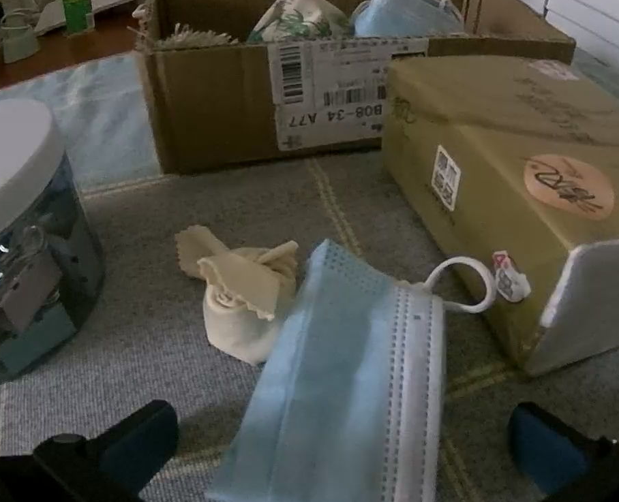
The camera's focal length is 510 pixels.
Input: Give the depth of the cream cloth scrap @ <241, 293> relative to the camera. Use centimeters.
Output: 14.1 cm
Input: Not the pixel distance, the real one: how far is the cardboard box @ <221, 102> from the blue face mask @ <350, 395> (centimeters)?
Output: 15.1 cm
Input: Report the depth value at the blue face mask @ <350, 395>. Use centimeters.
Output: 12.8 cm
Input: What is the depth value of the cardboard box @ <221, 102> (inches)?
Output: 8.8 in
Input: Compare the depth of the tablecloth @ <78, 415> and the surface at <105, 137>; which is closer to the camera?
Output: the tablecloth @ <78, 415>
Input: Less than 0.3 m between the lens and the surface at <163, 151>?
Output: yes
